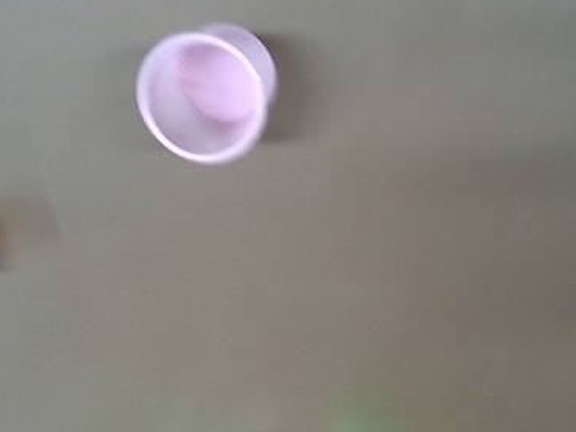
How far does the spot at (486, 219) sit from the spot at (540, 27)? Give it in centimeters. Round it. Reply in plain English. 17 centimeters
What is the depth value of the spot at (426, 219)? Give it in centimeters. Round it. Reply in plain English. Roughly 56 centimeters.
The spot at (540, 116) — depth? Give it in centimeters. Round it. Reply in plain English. Maybe 51 centimeters.
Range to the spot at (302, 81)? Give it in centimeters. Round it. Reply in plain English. 52 centimeters.
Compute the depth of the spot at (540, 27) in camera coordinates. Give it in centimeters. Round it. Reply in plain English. 49 centimeters.
